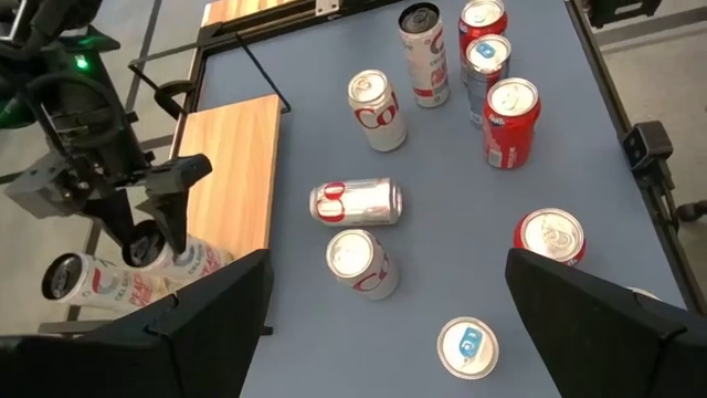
Question: Before the grasp: does the red can located at x=512, y=106 fit within a 2.8 centimetres grip aperture? Answer yes or no.
Answer: no

Question: Which has the lower depth value, the silver can located at x=371, y=93 or the red can located at x=512, y=106?
Answer: the red can

Question: how long is the red can located at x=512, y=106
Round it. Write numbers in words.
Answer: twelve centimetres

